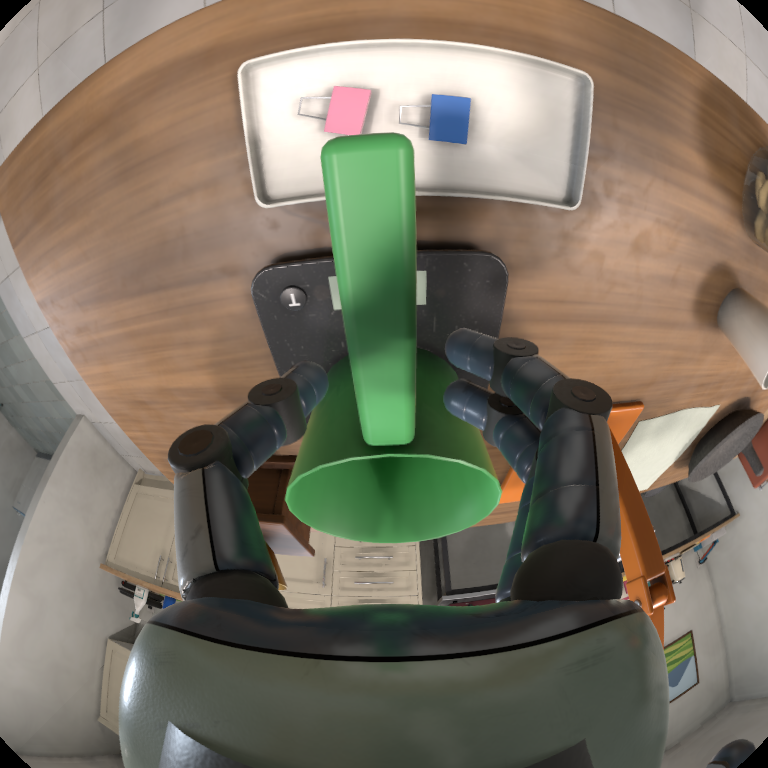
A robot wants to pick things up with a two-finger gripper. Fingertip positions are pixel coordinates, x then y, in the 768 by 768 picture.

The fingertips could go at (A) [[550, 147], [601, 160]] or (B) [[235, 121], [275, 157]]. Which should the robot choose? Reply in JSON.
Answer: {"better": "A", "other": "slips"}

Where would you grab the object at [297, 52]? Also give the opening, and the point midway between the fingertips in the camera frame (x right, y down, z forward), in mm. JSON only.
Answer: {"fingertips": [[422, 27], [424, 68]], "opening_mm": 28, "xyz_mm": [21, -178, 97]}

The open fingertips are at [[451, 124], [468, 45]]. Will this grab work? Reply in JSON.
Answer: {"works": false, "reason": "finger_hits_object"}

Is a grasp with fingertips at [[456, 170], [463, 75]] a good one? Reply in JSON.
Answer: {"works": true}

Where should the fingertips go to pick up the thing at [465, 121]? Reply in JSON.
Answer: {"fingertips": [[444, 88], [446, 153]]}

